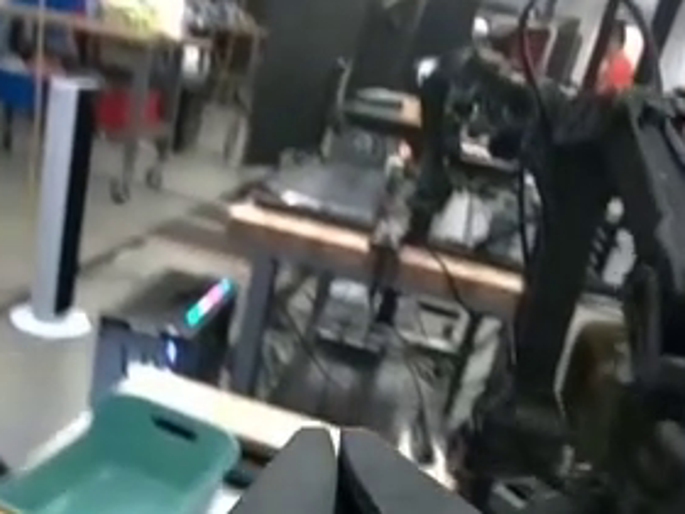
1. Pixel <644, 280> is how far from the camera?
0.45 m
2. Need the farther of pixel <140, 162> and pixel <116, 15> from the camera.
pixel <140, 162>
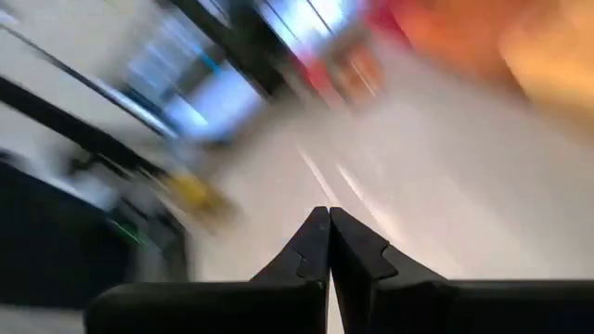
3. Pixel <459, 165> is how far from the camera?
0.38 m
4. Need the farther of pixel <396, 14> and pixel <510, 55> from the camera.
pixel <396, 14>
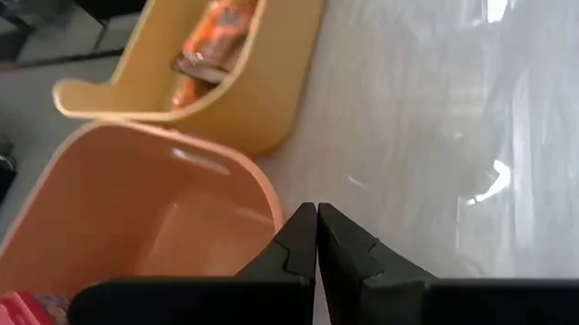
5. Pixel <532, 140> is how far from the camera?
0.14 m
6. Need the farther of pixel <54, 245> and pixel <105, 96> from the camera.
pixel <105, 96>
